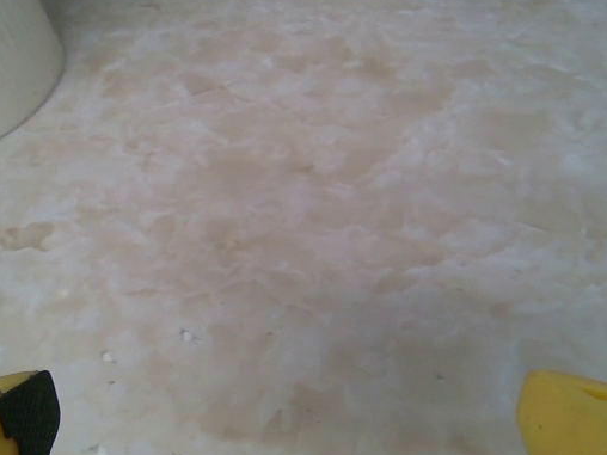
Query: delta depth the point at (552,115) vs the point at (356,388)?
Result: That's about 10.4cm.
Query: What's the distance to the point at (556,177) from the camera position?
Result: That's 34.0cm.
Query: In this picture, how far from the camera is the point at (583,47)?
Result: Its depth is about 41.6cm.
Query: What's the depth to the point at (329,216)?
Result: It's about 33.7cm away.
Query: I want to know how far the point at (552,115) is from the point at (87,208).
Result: I'd say 37.2cm.
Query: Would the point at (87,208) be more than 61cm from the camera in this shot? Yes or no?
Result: no
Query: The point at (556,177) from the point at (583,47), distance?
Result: Around 15.9cm.
